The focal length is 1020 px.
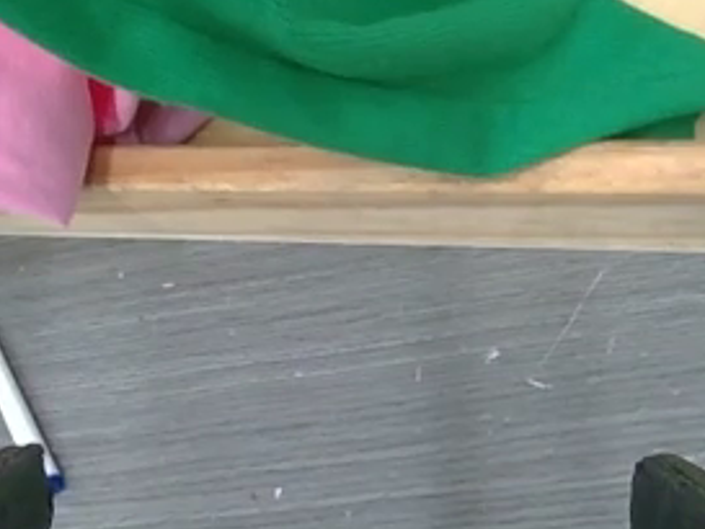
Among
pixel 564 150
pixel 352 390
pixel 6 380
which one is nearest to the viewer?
pixel 564 150

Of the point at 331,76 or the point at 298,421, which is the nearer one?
the point at 331,76

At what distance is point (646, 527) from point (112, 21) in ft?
0.477

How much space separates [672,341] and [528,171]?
7.5 centimetres

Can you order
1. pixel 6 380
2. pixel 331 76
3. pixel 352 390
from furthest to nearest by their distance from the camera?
pixel 6 380
pixel 352 390
pixel 331 76

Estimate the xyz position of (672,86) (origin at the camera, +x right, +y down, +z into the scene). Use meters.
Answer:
(0.095, -0.052, 0.305)

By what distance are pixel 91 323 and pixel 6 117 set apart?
0.102 metres

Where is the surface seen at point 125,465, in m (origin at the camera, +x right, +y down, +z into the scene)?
(-0.083, 0.073, 0.365)

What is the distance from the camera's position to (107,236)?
1.299 feet

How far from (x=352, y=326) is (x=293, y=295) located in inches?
1.02

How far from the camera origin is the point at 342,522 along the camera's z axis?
1.095 feet

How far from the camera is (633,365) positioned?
1.053 feet

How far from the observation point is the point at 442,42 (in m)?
0.264

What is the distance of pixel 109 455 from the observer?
1.207ft

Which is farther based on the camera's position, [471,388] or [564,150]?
[471,388]

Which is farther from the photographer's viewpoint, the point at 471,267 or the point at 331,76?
the point at 471,267

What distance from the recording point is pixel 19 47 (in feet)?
1.023

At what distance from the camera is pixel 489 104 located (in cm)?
29.5

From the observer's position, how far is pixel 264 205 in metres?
0.339

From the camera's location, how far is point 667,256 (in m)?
0.329

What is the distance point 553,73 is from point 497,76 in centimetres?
2.0

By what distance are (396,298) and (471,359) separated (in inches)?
1.37

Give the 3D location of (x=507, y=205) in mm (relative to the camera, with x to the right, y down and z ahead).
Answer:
(47, -18, 312)
